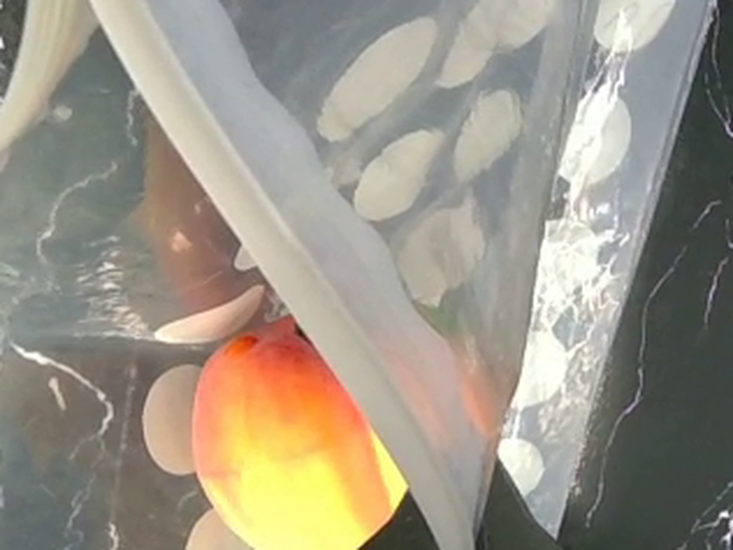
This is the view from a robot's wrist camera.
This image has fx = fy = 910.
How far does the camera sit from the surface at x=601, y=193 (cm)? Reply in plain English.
Looking through the camera, the surface at x=601, y=193 is about 29.7cm away.
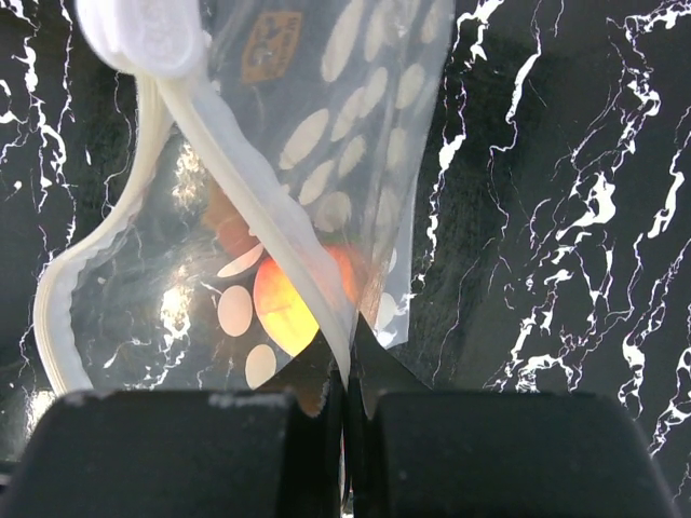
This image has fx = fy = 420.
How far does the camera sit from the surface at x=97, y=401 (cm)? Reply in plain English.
Looking through the camera, the surface at x=97, y=401 is about 3.4cm away.
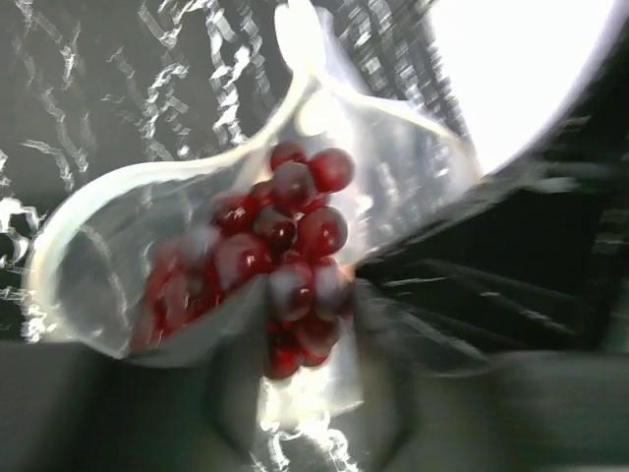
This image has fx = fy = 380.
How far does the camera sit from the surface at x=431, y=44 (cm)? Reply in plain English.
Looking through the camera, the surface at x=431, y=44 is about 59.5cm away.
